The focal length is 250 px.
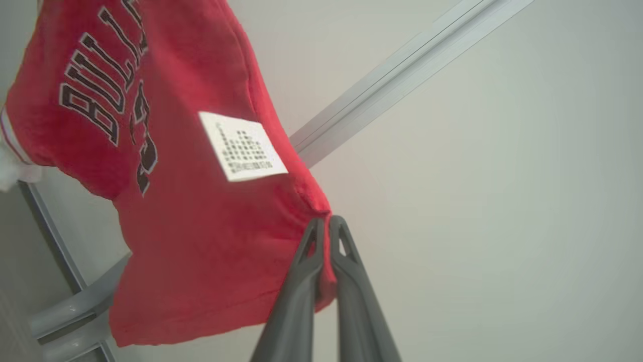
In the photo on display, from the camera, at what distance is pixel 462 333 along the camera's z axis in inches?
11.78

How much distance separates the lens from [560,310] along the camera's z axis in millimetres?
275

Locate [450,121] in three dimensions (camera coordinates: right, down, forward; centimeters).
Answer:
(16.9, -10.4, 32.1)

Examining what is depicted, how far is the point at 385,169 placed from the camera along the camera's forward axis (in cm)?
33.7

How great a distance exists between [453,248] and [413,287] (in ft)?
0.231

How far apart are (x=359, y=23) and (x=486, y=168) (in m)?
0.280

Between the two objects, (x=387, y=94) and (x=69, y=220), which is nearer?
(x=387, y=94)

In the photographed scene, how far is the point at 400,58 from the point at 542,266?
0.325 meters

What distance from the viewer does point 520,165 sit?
297 mm

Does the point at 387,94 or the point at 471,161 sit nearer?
the point at 471,161

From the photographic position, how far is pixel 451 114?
32.1 centimetres

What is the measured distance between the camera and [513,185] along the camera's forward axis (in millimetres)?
297

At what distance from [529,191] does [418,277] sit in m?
0.168

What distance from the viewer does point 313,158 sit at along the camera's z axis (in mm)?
376

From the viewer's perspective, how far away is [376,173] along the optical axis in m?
0.340

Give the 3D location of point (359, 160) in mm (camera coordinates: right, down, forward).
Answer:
(53, -57, 347)

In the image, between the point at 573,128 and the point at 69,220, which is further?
the point at 69,220
